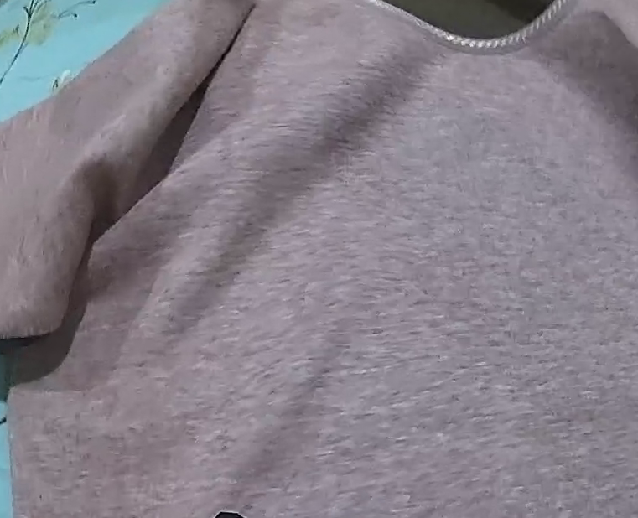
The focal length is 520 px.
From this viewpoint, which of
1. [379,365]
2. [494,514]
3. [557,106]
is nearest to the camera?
[494,514]

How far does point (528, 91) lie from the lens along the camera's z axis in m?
0.243

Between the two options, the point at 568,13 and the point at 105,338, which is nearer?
the point at 105,338

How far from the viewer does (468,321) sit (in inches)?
7.16

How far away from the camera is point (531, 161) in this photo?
0.718 ft

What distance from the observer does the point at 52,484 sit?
166mm

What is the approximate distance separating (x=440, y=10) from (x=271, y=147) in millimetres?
140

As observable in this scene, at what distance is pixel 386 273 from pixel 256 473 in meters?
0.087

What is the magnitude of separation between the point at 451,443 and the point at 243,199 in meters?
0.124

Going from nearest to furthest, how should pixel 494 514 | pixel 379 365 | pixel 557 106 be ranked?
pixel 494 514
pixel 379 365
pixel 557 106

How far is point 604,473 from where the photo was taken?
14.6 cm

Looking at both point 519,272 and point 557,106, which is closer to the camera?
point 519,272

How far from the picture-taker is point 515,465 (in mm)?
152

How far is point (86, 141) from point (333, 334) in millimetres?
134

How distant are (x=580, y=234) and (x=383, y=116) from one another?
103 mm

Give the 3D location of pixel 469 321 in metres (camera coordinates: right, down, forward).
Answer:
(0.055, 0.022, 0.182)

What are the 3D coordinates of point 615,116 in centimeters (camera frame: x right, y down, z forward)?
(14.8, -8.3, 23.4)

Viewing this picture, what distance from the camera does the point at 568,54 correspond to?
24.5cm

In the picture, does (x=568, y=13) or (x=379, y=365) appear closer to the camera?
(x=379, y=365)

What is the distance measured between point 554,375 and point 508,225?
0.066 m

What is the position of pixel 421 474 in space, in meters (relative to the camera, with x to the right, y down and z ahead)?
(0.032, 0.070, 0.154)

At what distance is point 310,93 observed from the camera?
232mm

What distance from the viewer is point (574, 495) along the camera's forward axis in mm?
143
